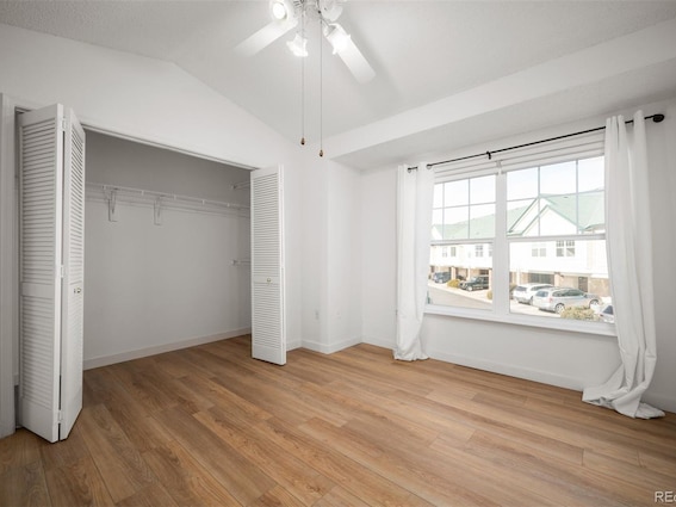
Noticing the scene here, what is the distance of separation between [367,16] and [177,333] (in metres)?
4.04

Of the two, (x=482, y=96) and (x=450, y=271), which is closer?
(x=482, y=96)

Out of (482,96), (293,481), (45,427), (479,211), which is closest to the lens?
(293,481)

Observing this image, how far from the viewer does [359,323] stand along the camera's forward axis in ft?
14.0

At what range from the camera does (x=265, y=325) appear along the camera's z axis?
3530 millimetres

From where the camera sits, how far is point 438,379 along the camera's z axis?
2.95 metres

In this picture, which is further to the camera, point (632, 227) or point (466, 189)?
point (466, 189)

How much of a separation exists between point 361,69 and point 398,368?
9.13 ft

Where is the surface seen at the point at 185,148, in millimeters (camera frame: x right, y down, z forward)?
(-1471, -1017, 3082)

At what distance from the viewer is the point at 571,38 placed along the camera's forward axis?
2.09m

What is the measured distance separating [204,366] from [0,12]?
3158 millimetres

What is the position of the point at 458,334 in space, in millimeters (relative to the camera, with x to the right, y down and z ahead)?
(1340, 898, 3380)

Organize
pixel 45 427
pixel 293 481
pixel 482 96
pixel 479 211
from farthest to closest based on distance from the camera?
pixel 479 211
pixel 482 96
pixel 45 427
pixel 293 481

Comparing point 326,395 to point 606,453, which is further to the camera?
point 326,395

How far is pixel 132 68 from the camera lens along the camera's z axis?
277 cm

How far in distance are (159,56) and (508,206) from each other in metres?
3.62

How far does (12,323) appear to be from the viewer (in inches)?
84.4

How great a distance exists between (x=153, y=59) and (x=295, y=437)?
340 centimetres

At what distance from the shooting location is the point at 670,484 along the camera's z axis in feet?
5.02

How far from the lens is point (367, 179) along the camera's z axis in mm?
4240

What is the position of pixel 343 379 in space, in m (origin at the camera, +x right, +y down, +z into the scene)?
(0.07, 1.22, 2.99)

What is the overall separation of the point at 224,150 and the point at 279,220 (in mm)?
938

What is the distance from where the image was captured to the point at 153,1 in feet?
7.38
